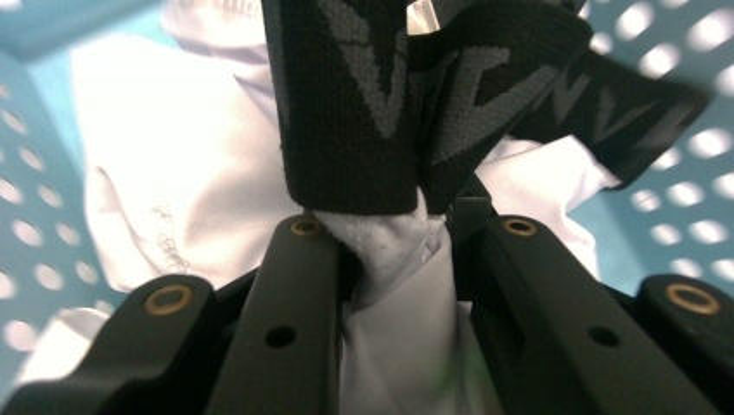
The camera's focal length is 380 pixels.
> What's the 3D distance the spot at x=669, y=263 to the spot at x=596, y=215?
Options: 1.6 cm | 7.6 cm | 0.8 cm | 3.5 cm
3.5 cm
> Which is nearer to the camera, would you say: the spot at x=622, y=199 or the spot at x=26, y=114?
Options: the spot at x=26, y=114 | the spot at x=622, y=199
the spot at x=26, y=114
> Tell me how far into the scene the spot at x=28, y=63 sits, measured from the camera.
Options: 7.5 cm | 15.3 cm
15.3 cm
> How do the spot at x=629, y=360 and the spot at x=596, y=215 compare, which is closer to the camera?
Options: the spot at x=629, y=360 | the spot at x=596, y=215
the spot at x=629, y=360
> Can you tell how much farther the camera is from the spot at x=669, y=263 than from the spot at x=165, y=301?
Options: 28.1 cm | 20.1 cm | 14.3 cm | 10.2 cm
10.2 cm
